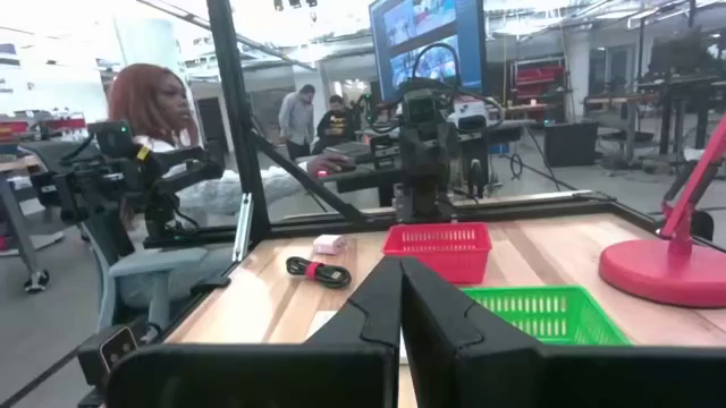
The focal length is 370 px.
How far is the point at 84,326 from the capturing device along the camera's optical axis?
71.66 inches

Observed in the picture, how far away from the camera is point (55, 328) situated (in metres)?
1.841

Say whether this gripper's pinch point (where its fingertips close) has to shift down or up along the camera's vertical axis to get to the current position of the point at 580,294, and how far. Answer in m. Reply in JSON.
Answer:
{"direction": "down", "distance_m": 0.070}

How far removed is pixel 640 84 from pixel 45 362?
4.519 m

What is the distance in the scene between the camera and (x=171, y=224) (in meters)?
0.810

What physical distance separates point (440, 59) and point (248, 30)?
2690 millimetres

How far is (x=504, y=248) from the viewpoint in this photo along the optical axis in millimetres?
624

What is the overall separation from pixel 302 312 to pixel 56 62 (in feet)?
11.879

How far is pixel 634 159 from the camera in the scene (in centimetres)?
333.5

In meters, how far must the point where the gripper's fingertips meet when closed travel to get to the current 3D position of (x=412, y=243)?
0.517

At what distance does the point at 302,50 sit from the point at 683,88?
3.318m

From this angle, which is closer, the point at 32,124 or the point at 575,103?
the point at 32,124

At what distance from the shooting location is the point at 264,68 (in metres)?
3.295

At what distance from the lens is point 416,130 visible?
0.584 meters

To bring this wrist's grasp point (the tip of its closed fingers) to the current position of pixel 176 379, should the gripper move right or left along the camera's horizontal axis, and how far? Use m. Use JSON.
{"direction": "left", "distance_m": 0.029}

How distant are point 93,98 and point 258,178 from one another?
126.95 inches

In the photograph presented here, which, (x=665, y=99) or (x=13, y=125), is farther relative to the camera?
(x=665, y=99)

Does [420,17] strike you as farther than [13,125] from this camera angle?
No

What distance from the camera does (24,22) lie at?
2794 mm

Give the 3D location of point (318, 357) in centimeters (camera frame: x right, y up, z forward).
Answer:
(-0.5, -1.5, 3.5)

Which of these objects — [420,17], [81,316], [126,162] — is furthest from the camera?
[81,316]

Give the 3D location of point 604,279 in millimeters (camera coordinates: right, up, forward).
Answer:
(320, -98, 490)

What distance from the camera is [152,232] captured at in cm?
79.1

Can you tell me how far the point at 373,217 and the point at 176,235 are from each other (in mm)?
442

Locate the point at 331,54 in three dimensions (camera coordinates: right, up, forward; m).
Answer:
(-0.299, 1.347, 3.269)

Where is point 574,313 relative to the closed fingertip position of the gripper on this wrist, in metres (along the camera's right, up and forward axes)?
(0.201, -0.090, 0.260)

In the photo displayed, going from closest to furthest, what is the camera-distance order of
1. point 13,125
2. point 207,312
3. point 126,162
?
point 207,312 → point 126,162 → point 13,125
